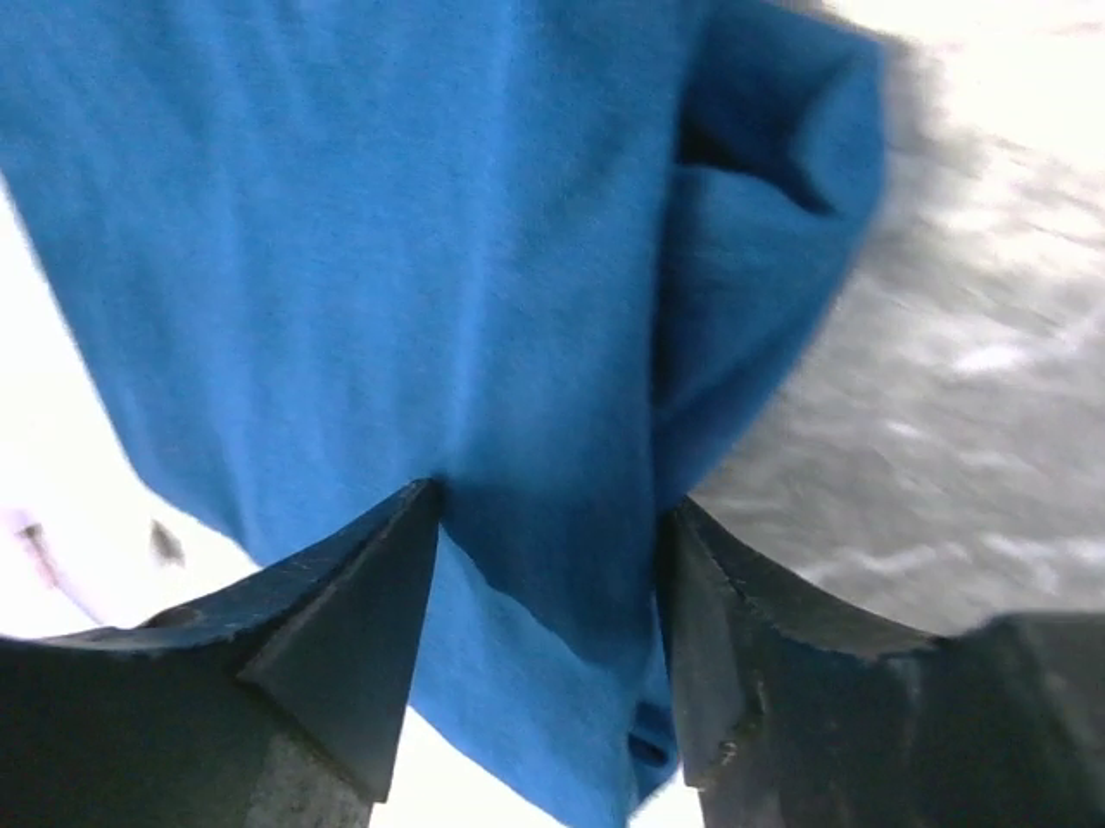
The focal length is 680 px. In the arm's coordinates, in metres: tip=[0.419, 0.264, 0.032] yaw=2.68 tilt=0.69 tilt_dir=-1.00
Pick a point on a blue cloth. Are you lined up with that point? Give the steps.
Blue cloth: at (515, 250)
Where the gripper would land, going straight down: (542, 494)
Offset right in the picture ≈ 0.007 m, after correcting for the viewing angle (in raw pixels, the point is left of the landing spot)
Offset up in the picture ≈ 0.059 m
Picture right, in the arm's axes = (cos(yaw), sin(yaw)) = (cos(2.68), sin(2.68)) = (-0.895, 0.445)
Picture up, in the arm's axes = (-sin(yaw), cos(yaw)) = (-0.445, -0.895)
Move = offset right × picture right + offset up × picture up = 0.007 × (-0.895, 0.445) + 0.059 × (-0.445, -0.895) = (-0.033, -0.050) m
Goal = tip + move = (0.419, 0.264) + (-0.033, -0.050) = (0.386, 0.214) m
Length of the move = √((-0.033)² + (-0.050)²) = 0.060 m
Lined up (within 0.02 m)? 0.060 ≥ 0.02, so no
